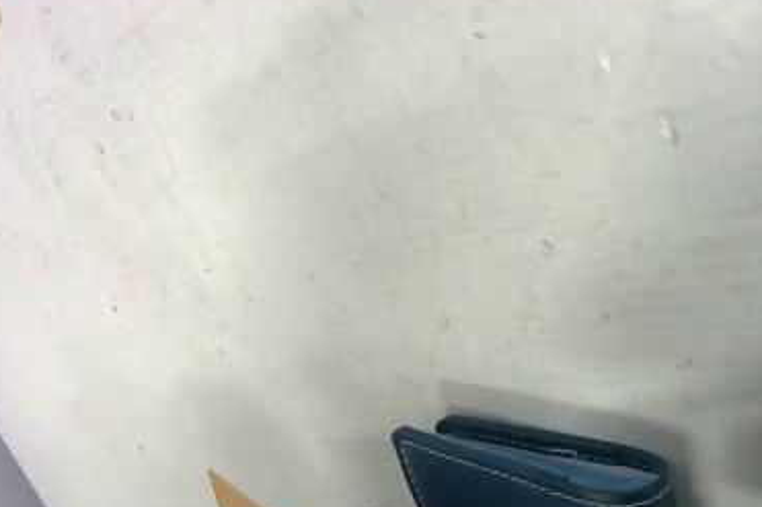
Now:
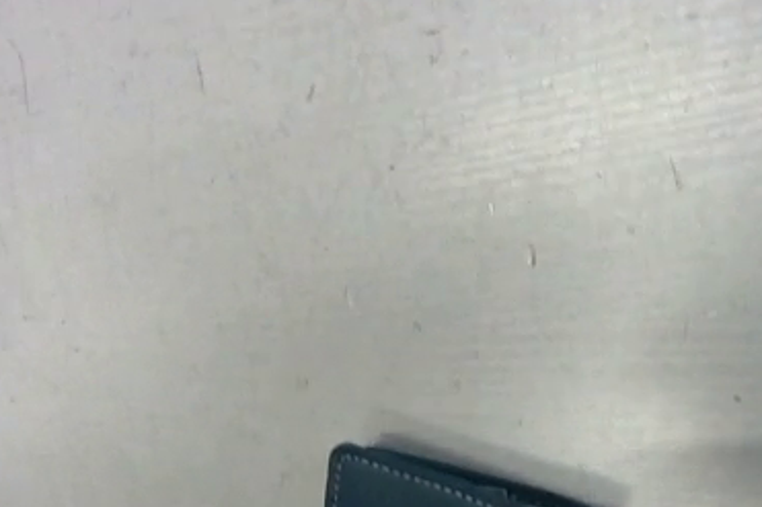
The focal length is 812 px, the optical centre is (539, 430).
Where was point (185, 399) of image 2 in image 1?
[346, 344]
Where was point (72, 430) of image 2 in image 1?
[269, 377]
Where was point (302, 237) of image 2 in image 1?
[406, 146]
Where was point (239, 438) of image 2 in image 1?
[400, 384]
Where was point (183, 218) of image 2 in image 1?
[296, 144]
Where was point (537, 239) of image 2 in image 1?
[672, 101]
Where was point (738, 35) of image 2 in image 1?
out of view
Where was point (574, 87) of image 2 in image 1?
out of view
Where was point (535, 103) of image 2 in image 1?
out of view
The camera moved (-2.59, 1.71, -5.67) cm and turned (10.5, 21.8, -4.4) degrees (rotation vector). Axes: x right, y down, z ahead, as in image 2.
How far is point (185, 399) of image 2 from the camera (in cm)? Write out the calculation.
Match in image 1: (346, 344)
Lens distortion: small
Corrected for the turn = (346, 344) rotated by (-10.5, -21.8, 4.4) degrees = (-29, 462)
Parallax in x = -29 - 185 = -214 px
Pixels from centre = -29 - 539 = -568 px
Depth = (focal length * move right - pixels from centre * move ahead) / parallax = (812 * (-2.59) - (-568) * (-5.67)) / (-214) = (-2103.08 - 3220.56) / (-214) = -5323.64 / (-214) = 24.9 cm
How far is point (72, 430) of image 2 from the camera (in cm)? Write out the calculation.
Match in image 1: (269, 377)
Lens distortion: small
Corrected for the turn = (269, 377) rotated by (-10.5, -21.8, 4.4) degrees = (-149, 494)
Parallax in x = -149 - 72 = -221 px
Pixels from centre = -149 - 539 = -688 px
Depth = (focal length * move right - pixels from centre * move ahead) / parallax = (812 * (-2.59) - (-688) * (-5.67)) / (-221) = (-2103.08 - 3900.96) / (-221) = -6004.04 / (-221) = 27.2 cm
